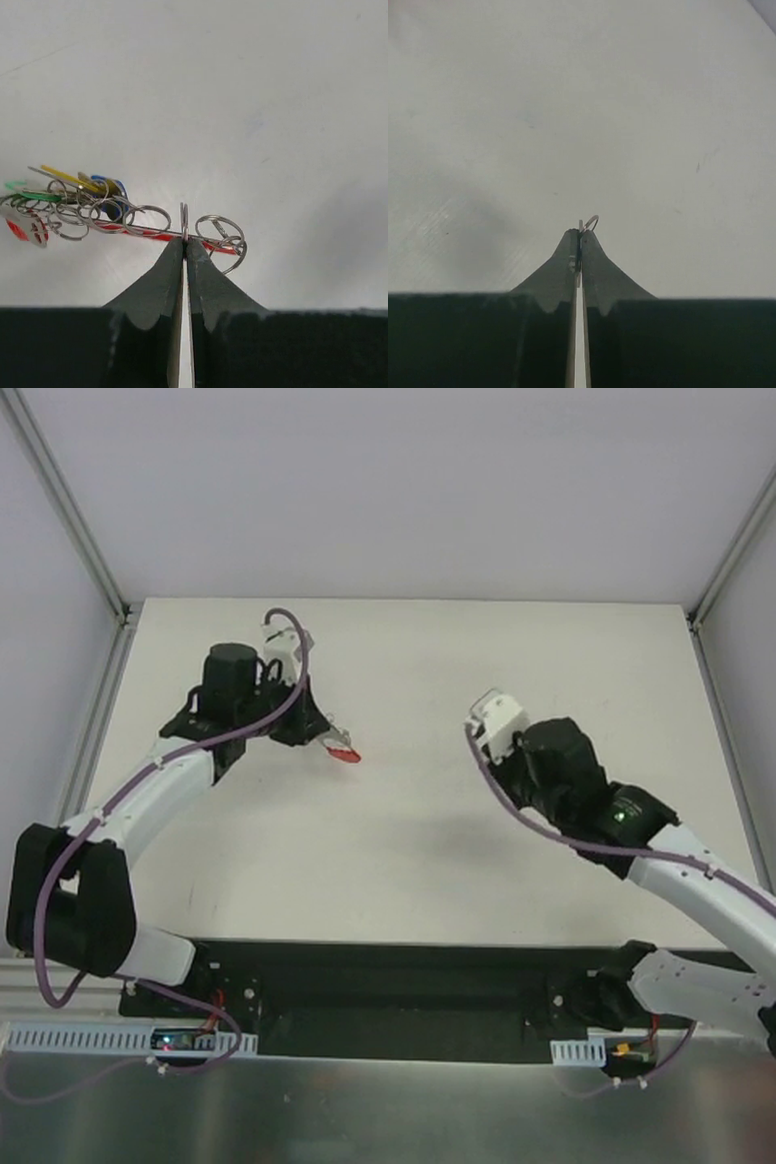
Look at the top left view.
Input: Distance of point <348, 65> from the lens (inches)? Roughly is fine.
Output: 16
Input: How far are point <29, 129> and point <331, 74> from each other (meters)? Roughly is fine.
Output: 0.32
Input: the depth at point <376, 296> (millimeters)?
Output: 382
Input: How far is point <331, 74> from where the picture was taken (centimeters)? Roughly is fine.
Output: 40
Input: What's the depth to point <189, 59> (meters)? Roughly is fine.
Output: 0.34
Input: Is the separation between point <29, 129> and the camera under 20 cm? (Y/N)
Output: N
